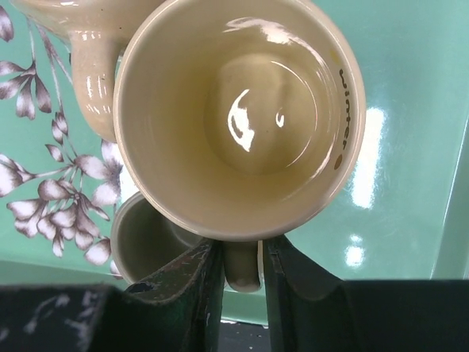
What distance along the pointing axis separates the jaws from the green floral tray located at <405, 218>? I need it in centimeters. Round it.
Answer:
About 3 cm
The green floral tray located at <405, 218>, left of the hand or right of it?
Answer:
Right
